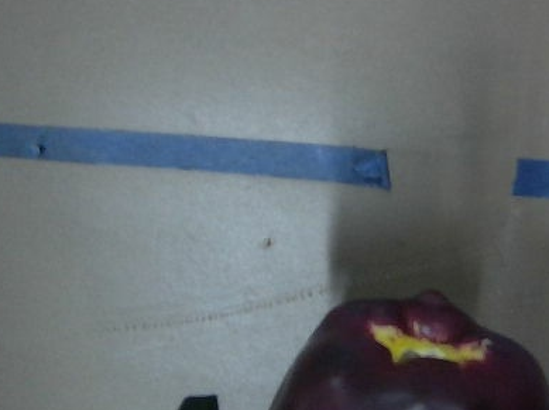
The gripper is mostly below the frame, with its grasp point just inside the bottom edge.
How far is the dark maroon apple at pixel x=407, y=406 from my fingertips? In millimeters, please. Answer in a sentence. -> The gap between the jaw tips and the dark maroon apple at pixel x=407, y=406 is about 31mm.
